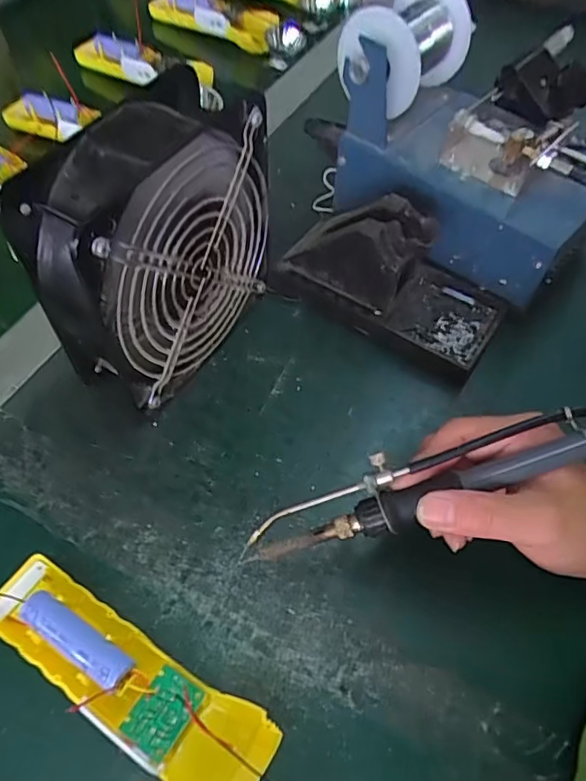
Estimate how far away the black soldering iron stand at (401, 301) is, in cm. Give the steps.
Endpoints: (311, 226), (496, 329)
Physical size ≈ 14.9 cm
Apparent size = sqrt((496 - 311)^2 + (329 - 226)^2) = 212 px
Focal length ≈ 550 px
Distance from the camera = focal length * physical size / apparent size = 550 * 14.9 / 212 = 38.7 cm
